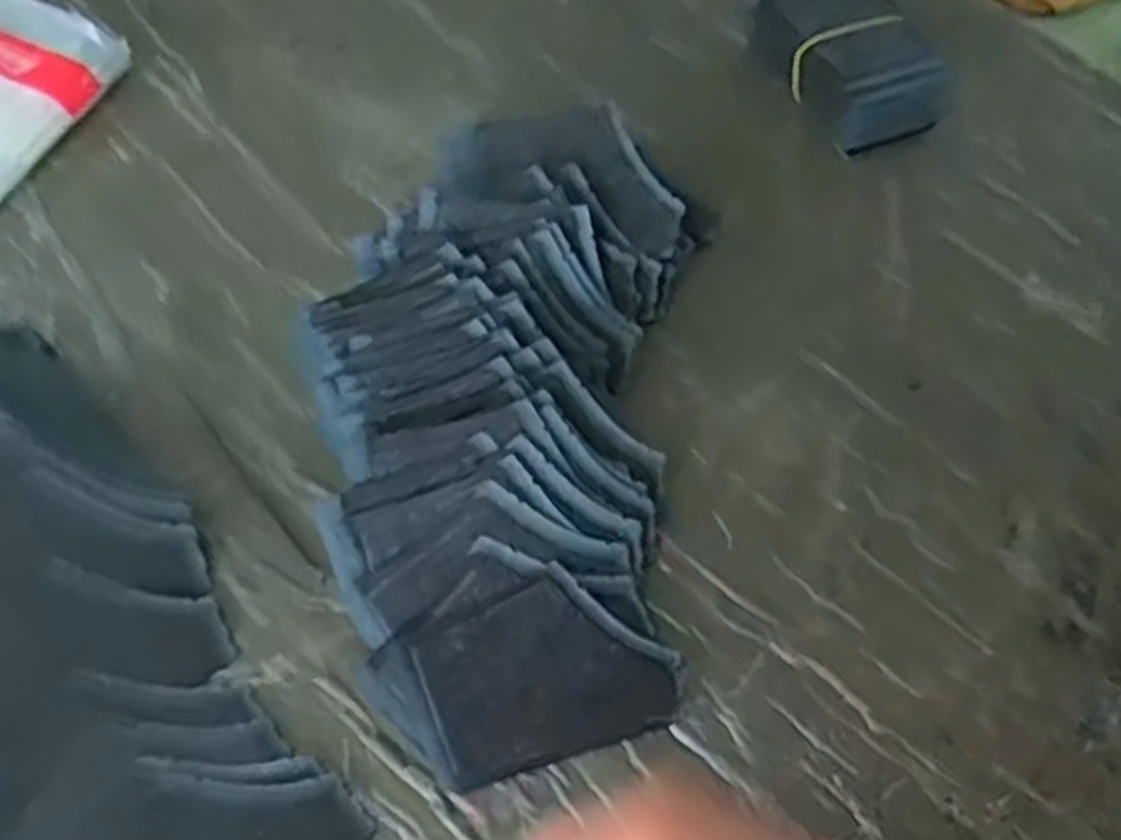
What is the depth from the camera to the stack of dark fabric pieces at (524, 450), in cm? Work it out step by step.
Edge pixels: (502, 119), (502, 781)
True size parallel to the image plane ≈ 29.2 cm
Size in the image = 781 - 119 = 662 px
Focal length ≈ 1040 px
Distance from the camera = focal length * true size / size in the image = 1040 * 29.2 / 662 = 45.9 cm
